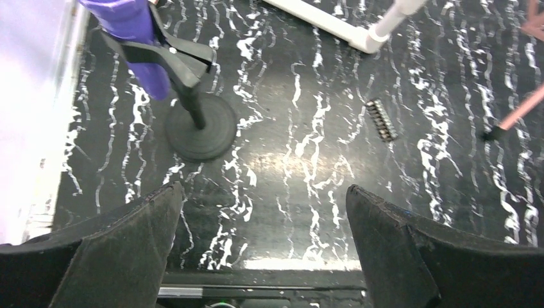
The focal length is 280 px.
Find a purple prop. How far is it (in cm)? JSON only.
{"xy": [123, 15], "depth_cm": 17.1}
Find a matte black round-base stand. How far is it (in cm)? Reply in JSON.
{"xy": [201, 121], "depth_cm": 38.2}
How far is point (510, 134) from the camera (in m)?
0.497
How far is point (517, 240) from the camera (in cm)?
46.2
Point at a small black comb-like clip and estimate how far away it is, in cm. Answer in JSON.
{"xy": [374, 107], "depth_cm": 46.8}
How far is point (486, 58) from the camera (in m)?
0.521
